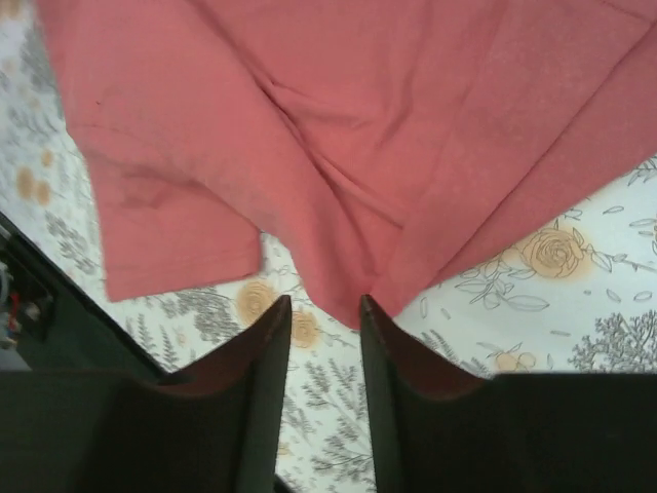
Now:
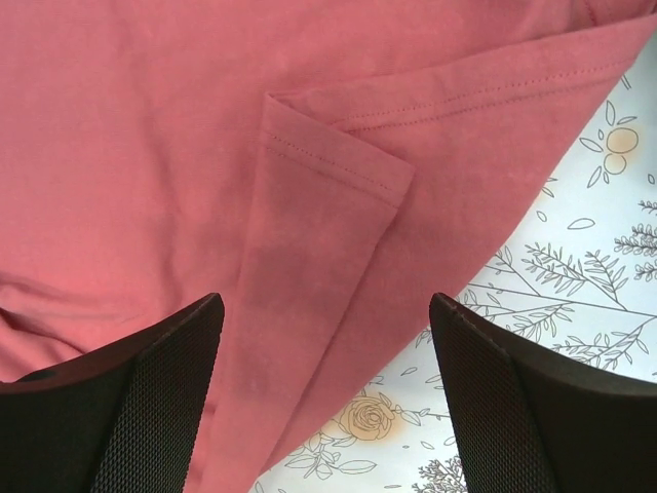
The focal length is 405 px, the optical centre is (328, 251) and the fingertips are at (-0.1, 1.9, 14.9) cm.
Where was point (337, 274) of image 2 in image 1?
[565, 93]
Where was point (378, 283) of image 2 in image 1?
[604, 108]
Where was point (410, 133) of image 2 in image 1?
out of view
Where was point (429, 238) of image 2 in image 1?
out of view
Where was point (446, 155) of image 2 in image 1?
out of view
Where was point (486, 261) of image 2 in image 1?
out of view
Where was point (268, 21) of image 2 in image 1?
out of view
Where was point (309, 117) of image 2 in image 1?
out of view
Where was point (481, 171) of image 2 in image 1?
out of view
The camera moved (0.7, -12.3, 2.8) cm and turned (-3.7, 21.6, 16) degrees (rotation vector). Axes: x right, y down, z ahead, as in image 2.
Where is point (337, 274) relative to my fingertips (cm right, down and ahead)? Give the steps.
In image 1: (565, 93)
Lens distortion: small
With the camera's turn undone = (565, 93) rotated by (3.7, -21.6, -16) degrees = (346, 47)
Disparity in y = 47 - 274 = -227 px
Pixels from centre = 47 - 251 = -204 px
Depth = (focal length · move down - pixels from centre · move ahead) / disparity = (405 · (-12.3) - (-204) · 2.8) / (-227) = (-4981.5 - (-571.2)) / (-227) = -4410.3 / (-227) = 19.4 cm
Right of the camera = (x - centre x) · depth / focal length = (337 - 328) · 19.4 / 405 = 0.4 cm
Down from the camera = (y - centre y) · depth / focal length = (274 - 251) · 19.4 / 405 = 1.1 cm
Offset = (right, down, depth) - fingertips = (0.4, 1.1, 19.4) - (-0.1, 1.9, 14.9) = (0.5, -0.8, 4.5) cm
Between the fingers? no
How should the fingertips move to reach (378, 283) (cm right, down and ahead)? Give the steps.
In image 1: (604, 108)
Lens distortion: small
With the camera's turn undone = (604, 108) rotated by (3.7, -21.6, -16) degrees = (380, 57)
Disparity in y = 57 - 283 = -226 px
Pixels from centre = 57 - 251 = -194 px
Depth = (focal length · move down - pixels from centre · move ahead) / disparity = (405 · (-12.3) - (-194) · 2.8) / (-226) = (-4981.5 - (-543.2)) / (-226) = -4438.3 / (-226) = 19.6 cm
Right of the camera = (x - centre x) · depth / focal length = (378 - 328) · 19.6 / 405 = 2.4 cm
Down from the camera = (y - centre y) · depth / focal length = (283 - 251) · 19.6 / 405 = 1.5 cm
Offset = (right, down, depth) - fingertips = (2.4, 1.5, 19.6) - (-0.1, 1.9, 14.9) = (2.5, -0.4, 4.7) cm
Between the fingers? no
